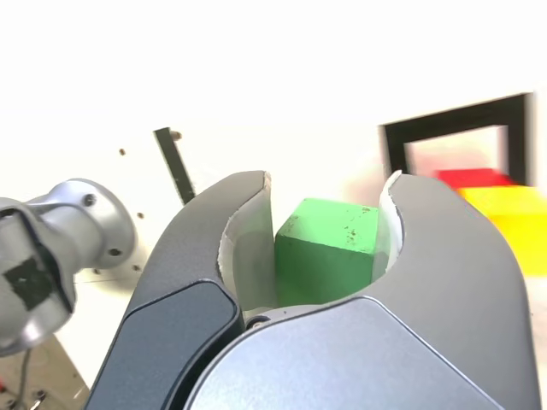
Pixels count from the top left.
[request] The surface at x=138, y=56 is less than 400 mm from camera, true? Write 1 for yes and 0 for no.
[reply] 1
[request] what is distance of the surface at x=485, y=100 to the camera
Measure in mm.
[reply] 229 mm
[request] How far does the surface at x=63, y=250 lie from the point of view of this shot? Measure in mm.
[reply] 293 mm
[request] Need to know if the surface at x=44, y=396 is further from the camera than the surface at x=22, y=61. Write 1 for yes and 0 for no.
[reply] 1
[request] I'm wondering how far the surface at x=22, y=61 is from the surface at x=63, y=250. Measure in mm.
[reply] 180 mm
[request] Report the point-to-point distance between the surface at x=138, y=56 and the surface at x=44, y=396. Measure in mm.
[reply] 2559 mm
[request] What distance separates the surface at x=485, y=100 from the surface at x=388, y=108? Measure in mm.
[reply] 64 mm
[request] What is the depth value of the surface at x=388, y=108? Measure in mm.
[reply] 246 mm
